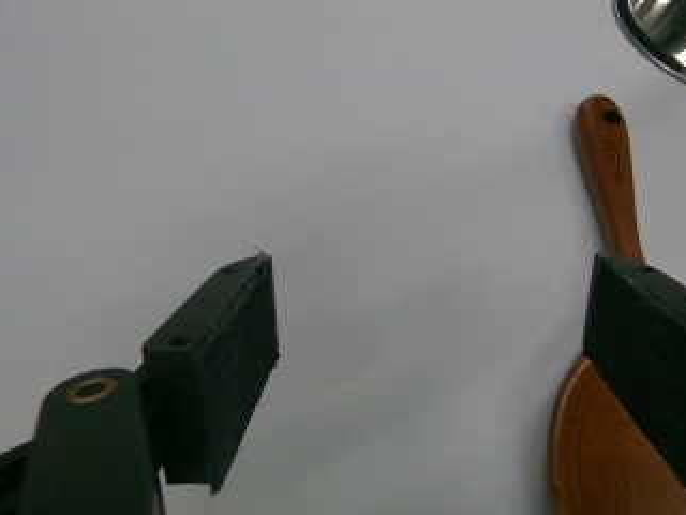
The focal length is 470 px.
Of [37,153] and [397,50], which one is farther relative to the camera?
[397,50]

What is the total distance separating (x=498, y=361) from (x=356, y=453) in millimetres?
59

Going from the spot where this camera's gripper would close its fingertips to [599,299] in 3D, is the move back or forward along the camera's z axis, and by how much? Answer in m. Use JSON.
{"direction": "back", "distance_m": 0.020}

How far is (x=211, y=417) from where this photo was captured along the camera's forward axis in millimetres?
73

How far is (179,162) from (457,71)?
14.7cm

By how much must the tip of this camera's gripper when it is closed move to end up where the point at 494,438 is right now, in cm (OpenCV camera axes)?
(3.0, 5.2, 3.7)

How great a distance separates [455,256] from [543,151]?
0.245ft

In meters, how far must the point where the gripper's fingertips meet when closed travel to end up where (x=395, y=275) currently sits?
0.07

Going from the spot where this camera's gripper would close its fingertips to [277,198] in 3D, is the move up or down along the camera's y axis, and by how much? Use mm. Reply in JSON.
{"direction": "up", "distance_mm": 33}

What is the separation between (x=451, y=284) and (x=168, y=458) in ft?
0.41

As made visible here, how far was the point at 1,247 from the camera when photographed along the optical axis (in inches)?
7.64

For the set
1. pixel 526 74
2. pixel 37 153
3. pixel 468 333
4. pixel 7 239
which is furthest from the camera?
pixel 526 74

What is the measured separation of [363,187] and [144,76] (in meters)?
0.13

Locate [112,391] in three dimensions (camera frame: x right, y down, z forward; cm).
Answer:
(-3.2, 1.9, 6.7)

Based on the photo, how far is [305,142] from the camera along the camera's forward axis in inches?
8.57

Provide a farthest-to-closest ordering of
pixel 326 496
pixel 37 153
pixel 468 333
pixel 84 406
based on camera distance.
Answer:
pixel 37 153, pixel 468 333, pixel 326 496, pixel 84 406

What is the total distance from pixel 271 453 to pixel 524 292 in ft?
0.35

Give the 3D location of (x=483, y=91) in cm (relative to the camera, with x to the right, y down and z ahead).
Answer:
(7.2, -8.5, 23.3)

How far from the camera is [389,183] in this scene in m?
0.20

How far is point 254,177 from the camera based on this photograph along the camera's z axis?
0.21 meters

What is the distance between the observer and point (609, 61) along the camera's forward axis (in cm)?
24.4

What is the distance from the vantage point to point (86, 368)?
16.7cm

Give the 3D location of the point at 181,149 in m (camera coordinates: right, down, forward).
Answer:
(-0.073, -0.049, 0.218)

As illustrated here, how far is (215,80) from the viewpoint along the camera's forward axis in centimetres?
24.2

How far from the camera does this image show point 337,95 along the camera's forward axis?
0.765 ft

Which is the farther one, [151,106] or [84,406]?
[151,106]

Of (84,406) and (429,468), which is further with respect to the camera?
(429,468)
